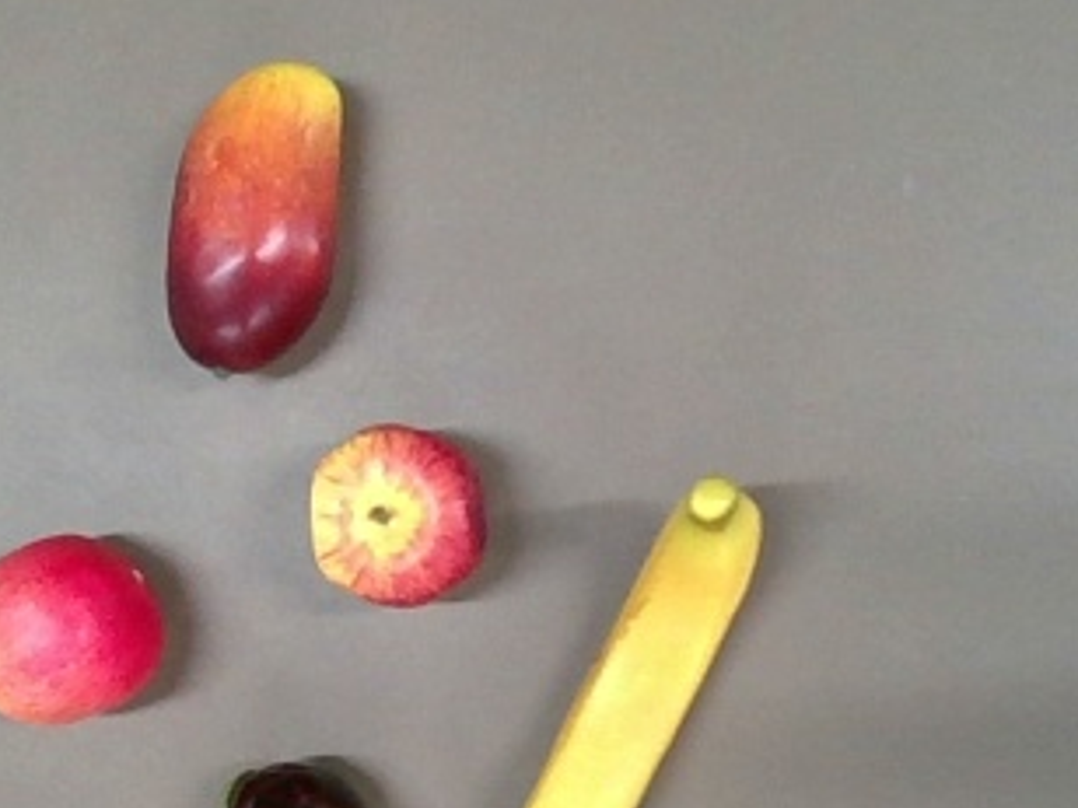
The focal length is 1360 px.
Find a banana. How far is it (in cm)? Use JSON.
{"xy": [687, 592], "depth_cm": 49.9}
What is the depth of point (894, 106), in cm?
52.5
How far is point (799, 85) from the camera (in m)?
0.530
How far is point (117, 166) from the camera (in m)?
0.570
